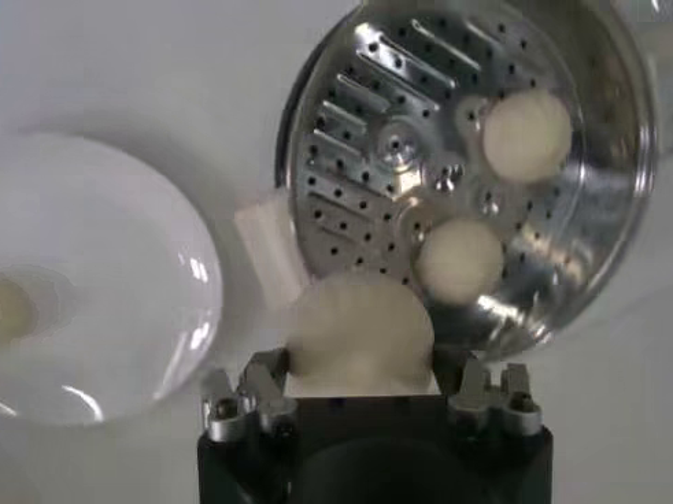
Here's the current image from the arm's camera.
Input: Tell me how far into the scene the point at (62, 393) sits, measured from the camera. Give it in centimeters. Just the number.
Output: 51.9
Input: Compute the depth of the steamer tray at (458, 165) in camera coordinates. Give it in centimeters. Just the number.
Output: 40.0
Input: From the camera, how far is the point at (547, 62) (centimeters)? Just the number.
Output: 39.1
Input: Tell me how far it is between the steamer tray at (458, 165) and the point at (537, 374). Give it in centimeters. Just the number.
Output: 41.5
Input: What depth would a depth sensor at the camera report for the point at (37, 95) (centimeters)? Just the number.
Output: 44.7
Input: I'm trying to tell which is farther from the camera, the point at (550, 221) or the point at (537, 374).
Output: point at (537, 374)
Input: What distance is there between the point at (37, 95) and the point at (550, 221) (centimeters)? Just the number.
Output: 51.4
